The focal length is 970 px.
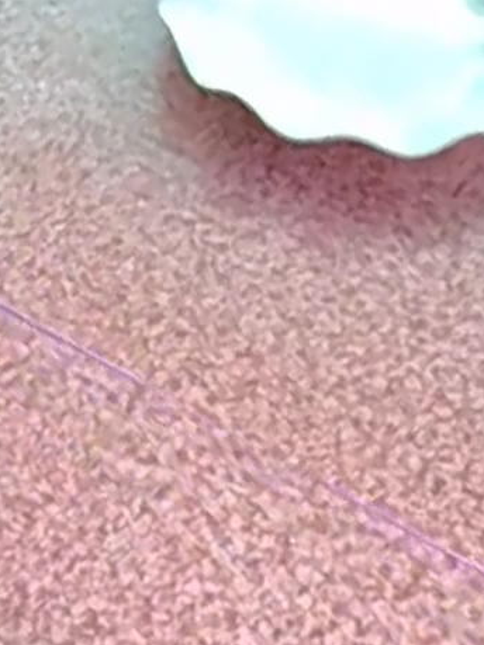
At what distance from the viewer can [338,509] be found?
320mm

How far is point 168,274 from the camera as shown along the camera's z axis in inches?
14.41

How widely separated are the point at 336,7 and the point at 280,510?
237 millimetres

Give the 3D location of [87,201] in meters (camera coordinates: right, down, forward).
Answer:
(-0.061, -0.048, 0.383)

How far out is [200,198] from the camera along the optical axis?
1.271 ft

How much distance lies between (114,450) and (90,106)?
162 millimetres

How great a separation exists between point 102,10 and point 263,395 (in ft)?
0.69

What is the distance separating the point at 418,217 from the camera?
391 millimetres

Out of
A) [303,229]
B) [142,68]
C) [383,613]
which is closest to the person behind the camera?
[383,613]

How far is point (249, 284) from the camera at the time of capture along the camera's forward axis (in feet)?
1.20

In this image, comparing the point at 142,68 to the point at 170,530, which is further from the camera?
the point at 142,68

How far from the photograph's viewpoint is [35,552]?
30.3cm

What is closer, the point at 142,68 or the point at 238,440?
the point at 238,440

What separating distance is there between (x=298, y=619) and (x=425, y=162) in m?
0.19

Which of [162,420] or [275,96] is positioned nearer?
[162,420]

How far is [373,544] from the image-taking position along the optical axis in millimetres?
315

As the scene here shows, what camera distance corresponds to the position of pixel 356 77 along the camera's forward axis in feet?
1.35

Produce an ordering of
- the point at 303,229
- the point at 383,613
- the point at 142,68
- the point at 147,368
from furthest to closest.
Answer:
1. the point at 142,68
2. the point at 303,229
3. the point at 147,368
4. the point at 383,613

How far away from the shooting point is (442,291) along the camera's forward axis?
0.37m

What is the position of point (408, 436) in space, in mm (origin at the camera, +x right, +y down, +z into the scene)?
(56, 38, 337)

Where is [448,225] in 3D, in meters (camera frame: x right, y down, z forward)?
(0.081, -0.039, 0.389)

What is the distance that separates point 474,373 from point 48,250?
16.3 cm
